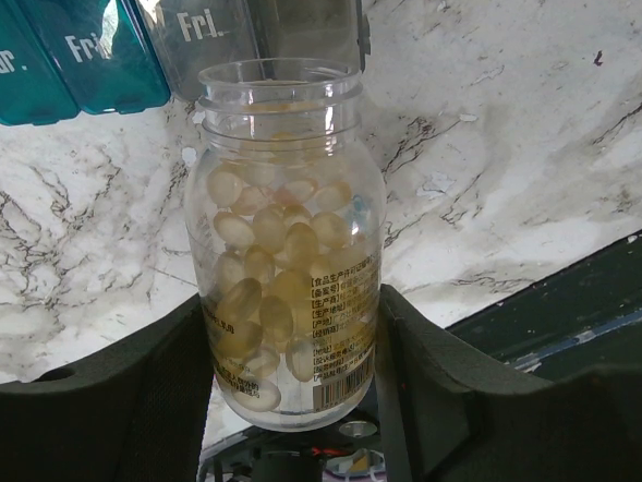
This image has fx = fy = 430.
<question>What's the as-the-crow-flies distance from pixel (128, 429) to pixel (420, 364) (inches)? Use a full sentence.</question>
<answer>The segment joining pixel (128, 429) and pixel (420, 364) has a length of 2.1 in.</answer>
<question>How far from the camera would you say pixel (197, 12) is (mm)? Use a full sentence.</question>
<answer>From the viewpoint of this photo, pixel (197, 12) is 106 mm away.</answer>
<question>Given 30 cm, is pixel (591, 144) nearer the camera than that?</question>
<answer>Yes.</answer>
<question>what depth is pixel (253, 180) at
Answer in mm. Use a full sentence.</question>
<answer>The camera sees pixel (253, 180) at a depth of 92 mm.</answer>
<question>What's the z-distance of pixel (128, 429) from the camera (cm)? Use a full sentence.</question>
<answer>Pixel (128, 429) has a depth from the camera of 7.1 cm.</answer>
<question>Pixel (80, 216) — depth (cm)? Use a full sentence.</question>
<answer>From the viewpoint of this photo, pixel (80, 216) is 18.8 cm away.</answer>
